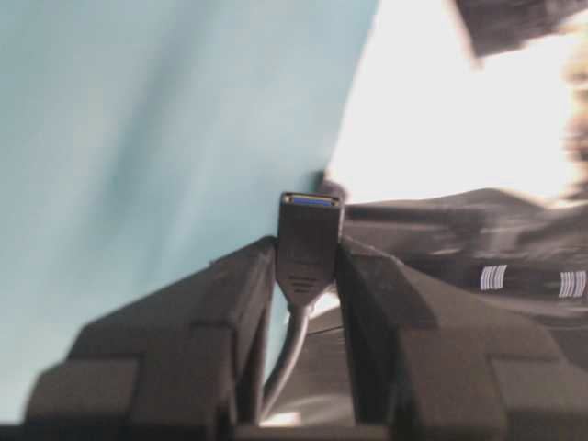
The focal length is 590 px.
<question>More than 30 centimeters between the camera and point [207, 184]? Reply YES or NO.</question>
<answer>YES</answer>
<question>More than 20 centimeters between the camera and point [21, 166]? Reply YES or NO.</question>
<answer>YES</answer>
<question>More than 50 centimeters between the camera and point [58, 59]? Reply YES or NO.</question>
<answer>NO</answer>
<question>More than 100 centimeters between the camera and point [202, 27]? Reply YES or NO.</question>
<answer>NO</answer>
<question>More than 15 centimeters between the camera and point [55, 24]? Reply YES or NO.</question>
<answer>YES</answer>
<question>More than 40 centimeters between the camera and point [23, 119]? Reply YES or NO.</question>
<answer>NO</answer>
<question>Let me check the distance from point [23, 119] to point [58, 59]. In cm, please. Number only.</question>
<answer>4.3</answer>
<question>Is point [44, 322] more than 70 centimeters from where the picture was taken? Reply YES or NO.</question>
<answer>NO</answer>
